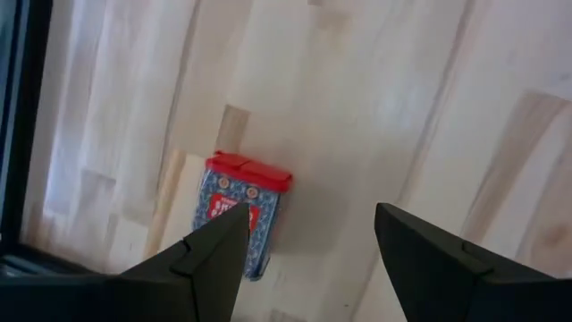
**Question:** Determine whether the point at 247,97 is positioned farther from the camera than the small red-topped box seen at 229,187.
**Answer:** yep

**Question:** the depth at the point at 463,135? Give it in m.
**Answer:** ~0.226 metres

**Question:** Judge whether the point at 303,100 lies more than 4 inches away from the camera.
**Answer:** yep

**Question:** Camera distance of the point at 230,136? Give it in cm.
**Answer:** ~25.5 centimetres

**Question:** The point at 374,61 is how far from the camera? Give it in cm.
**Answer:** ~22.9 centimetres

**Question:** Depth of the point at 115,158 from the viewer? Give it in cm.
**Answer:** ~27.6 centimetres

